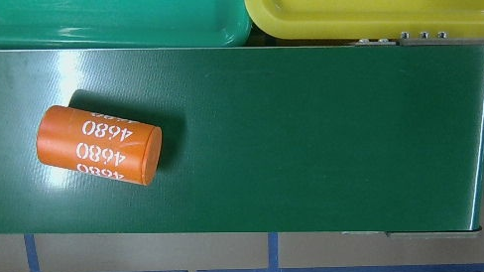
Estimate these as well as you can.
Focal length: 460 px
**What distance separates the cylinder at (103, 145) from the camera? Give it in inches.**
Along the camera's viewing axis, the cylinder at (103, 145) is 13.6 inches out.

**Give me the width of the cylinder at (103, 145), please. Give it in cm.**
A gripper closing on the cylinder at (103, 145) needs an opening of about 4.6 centimeters.

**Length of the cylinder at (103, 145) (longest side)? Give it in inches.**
Judging from the image, the cylinder at (103, 145) is about 3.6 inches long.

